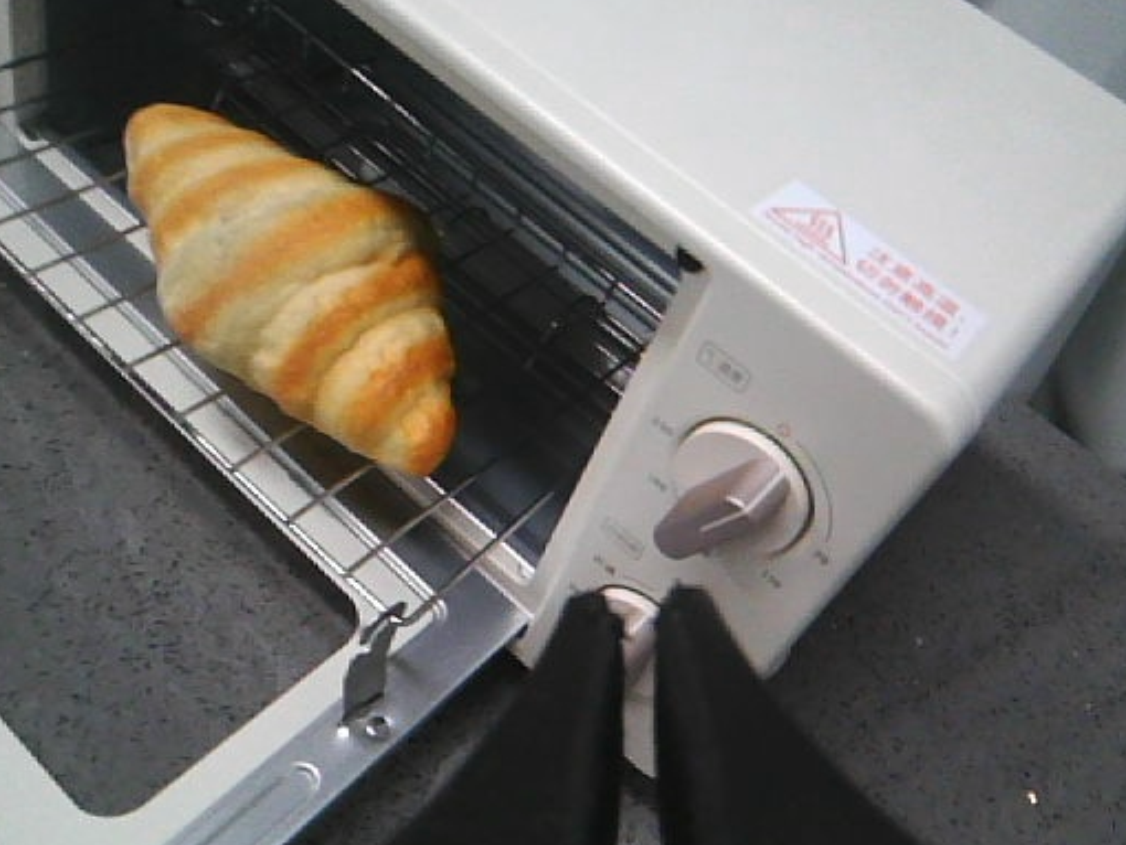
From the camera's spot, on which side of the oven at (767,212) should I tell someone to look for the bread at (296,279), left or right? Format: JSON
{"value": "left"}

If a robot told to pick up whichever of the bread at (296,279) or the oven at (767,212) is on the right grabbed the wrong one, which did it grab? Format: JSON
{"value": "the bread"}

